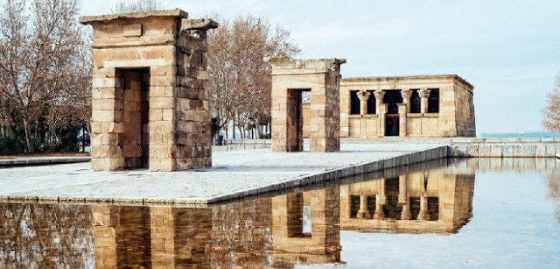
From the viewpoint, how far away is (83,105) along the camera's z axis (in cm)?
3666

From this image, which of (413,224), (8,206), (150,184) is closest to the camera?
(413,224)

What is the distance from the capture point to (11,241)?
253 inches

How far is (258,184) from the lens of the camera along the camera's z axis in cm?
1155

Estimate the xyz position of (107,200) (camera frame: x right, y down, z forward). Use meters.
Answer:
(-2.57, 0.98, 9.70)

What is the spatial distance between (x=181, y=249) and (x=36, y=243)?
146cm

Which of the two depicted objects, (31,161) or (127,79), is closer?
(127,79)

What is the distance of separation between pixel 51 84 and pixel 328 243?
3034cm

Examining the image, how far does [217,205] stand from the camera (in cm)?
930

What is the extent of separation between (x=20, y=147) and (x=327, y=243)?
31262 mm

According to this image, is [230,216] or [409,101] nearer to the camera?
[230,216]

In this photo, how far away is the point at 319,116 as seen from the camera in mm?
25234

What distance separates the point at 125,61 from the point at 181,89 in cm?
152

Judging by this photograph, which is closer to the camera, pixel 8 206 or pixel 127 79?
pixel 8 206

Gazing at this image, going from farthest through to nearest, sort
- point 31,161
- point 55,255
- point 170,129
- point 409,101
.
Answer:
point 409,101
point 31,161
point 170,129
point 55,255

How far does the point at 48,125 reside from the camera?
45.7 meters

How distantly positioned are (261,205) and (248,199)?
2.62 feet

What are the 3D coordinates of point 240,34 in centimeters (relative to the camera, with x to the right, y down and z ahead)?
(-274, -696, 4541)

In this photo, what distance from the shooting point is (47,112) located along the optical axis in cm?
4556

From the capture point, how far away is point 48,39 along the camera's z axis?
32875mm

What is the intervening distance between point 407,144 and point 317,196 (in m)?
23.8

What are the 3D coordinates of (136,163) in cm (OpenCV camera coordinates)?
(-370, 73, 1677)

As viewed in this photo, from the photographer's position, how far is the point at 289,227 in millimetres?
7500
